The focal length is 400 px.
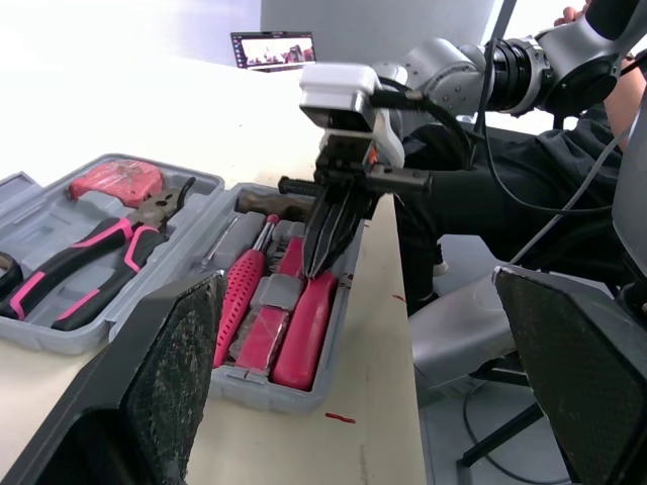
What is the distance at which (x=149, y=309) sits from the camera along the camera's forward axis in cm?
7.2

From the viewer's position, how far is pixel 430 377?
1.542 ft

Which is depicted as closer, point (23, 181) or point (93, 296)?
point (93, 296)

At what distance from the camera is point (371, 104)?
0.227 meters

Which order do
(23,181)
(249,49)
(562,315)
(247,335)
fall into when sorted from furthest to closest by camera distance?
(249,49) > (23,181) > (247,335) > (562,315)

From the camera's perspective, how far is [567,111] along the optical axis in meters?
0.339

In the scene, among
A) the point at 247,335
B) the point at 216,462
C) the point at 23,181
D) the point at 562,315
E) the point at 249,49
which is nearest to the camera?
the point at 562,315

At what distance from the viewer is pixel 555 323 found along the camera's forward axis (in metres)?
0.078

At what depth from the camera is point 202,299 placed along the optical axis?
0.087 m

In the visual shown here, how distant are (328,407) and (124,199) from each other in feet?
0.738

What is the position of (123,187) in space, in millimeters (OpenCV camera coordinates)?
(-163, -45, 315)

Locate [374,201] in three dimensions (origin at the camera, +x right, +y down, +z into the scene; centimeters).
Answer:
(3.3, -2.9, 27.9)

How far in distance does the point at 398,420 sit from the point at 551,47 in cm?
31.7

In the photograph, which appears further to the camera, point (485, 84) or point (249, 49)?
point (249, 49)

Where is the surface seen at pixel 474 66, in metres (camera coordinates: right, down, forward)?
(0.116, -0.140, 0.311)

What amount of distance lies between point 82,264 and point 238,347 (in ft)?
0.403

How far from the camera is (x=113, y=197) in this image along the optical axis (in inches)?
12.02

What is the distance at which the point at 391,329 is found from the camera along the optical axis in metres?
0.256

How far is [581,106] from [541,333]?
0.330 m

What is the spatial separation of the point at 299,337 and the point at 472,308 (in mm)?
288

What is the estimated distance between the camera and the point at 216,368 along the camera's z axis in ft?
0.650

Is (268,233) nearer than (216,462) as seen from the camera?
No

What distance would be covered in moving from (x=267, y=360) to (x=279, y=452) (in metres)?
0.043
